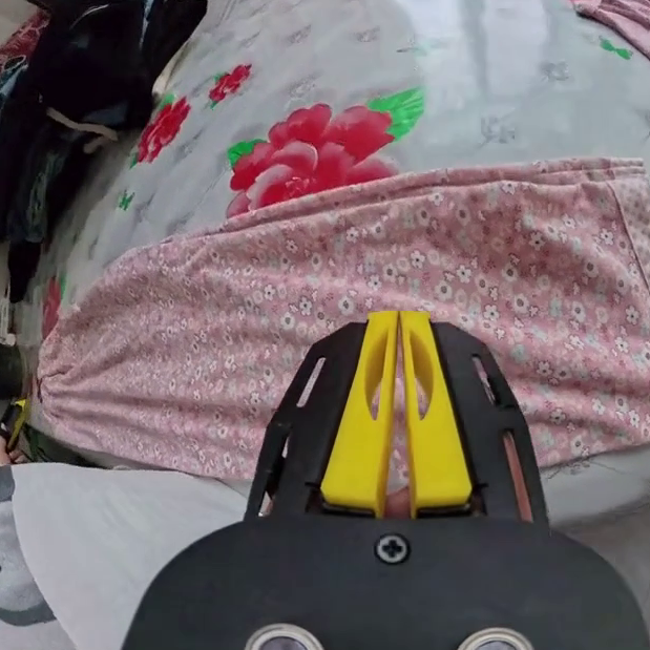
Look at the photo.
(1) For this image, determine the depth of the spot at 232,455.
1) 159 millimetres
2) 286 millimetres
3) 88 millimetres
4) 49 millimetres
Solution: 2)
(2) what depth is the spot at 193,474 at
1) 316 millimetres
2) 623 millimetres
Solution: 1)
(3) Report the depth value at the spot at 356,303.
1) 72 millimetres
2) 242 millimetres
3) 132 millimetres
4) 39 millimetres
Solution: 2)
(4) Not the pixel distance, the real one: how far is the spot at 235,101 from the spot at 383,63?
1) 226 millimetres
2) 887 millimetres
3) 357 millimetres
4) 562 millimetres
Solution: 1)
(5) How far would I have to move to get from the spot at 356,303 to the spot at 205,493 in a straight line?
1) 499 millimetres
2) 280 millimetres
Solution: 2)
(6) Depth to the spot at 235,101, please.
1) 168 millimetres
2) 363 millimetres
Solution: 2)
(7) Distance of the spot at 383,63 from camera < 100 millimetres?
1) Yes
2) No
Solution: 2)
